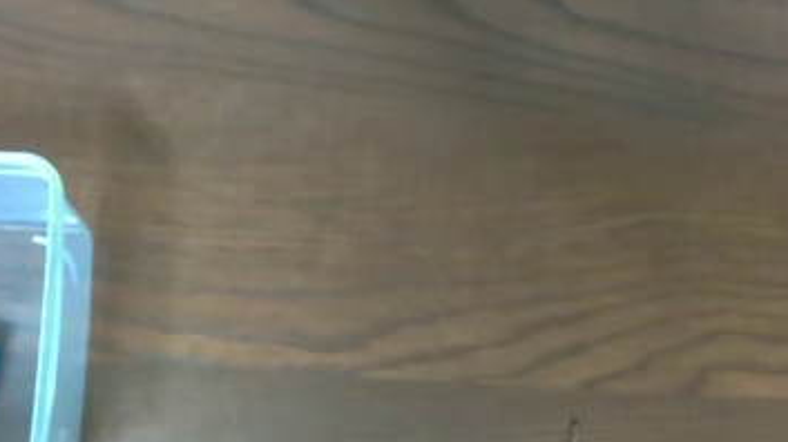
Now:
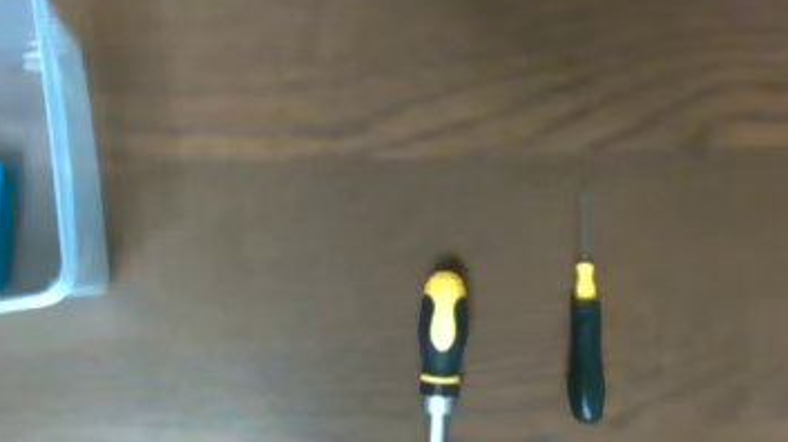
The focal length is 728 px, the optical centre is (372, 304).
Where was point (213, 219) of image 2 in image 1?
[194, 421]
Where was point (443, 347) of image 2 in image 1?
out of view
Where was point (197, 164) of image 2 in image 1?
[186, 361]
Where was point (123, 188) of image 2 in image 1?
[107, 378]
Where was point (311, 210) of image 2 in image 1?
[296, 422]
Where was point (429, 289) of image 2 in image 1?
out of view
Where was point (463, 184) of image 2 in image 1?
[454, 409]
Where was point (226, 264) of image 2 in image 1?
out of view
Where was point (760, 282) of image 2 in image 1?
out of view
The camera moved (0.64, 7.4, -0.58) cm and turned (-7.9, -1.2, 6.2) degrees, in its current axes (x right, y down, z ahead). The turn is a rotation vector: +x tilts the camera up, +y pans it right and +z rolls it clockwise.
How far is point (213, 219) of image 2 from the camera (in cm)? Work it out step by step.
Match in image 1: (194, 421)
Lens distortion: small
With the camera's turn undone = (194, 421) rotated by (7.9, 1.2, -6.2) degrees = (220, 337)
Parallax in y = 337 - 219 = 118 px
Pixels from centre = 337 - 304 = 33 px
Depth = (focal length * move down - pixels from centre * move ahead) / parallax = (728 * 7.4 - 33 * (-0.58)) / 118 = (5387.2 - (-19.14)) / 118 = 5406.34 / 118 = 45.8 cm
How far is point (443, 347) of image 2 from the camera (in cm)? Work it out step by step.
Match in image 1: out of view, so can't triangulate
Depth ≈ 43.3 cm
